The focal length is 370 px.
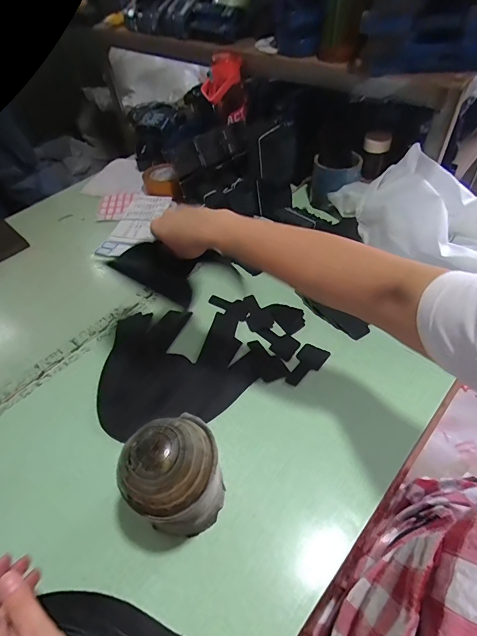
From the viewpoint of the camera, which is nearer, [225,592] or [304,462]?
[225,592]

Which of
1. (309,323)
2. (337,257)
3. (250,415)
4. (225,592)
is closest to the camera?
(337,257)

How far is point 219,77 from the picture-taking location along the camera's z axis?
81.7 cm

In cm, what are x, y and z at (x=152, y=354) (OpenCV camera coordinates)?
(-14.6, 6.2, 62.6)

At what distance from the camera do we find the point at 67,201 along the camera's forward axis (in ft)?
3.229

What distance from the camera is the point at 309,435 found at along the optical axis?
1.716 ft

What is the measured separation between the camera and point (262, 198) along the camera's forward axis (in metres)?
0.843

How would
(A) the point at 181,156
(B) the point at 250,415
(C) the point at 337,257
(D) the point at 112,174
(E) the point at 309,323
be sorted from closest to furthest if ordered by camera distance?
(C) the point at 337,257 → (B) the point at 250,415 → (E) the point at 309,323 → (A) the point at 181,156 → (D) the point at 112,174

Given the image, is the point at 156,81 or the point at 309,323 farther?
the point at 156,81

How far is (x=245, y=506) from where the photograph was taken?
480 millimetres

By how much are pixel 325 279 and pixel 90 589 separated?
444 mm

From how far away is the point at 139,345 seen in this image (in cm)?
62.8

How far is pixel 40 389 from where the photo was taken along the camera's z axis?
2.009ft

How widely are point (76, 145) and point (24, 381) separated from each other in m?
1.429

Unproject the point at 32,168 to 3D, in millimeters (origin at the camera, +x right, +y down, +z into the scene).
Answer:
(-729, -528, 1302)

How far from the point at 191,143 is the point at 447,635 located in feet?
2.856

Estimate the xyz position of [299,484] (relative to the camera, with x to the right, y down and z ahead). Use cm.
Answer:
(8.2, 22.1, 49.0)

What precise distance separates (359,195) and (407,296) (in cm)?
54.7

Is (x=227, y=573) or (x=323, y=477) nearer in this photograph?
(x=227, y=573)

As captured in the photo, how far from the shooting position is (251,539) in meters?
0.456

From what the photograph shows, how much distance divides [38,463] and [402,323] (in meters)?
0.536

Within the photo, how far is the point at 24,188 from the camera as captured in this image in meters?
1.320

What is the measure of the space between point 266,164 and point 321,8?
28.3 centimetres
